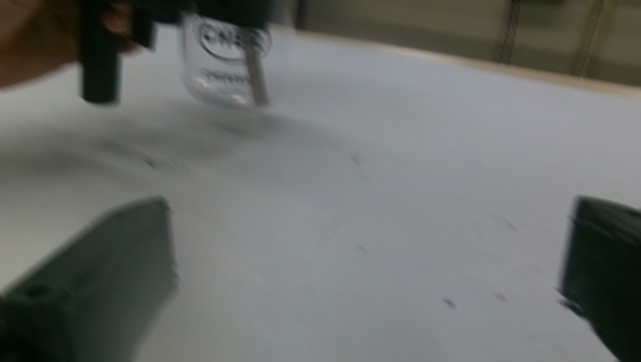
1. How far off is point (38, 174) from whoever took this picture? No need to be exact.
Around 27 cm.
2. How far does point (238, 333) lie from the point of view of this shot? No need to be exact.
Around 16 cm.
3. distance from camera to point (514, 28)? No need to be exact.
Around 136 cm.
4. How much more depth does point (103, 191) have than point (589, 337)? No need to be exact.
Around 9 cm.
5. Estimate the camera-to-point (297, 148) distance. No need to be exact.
Around 29 cm.
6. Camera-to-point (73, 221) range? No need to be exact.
Around 22 cm.
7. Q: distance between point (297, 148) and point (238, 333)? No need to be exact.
Around 15 cm.
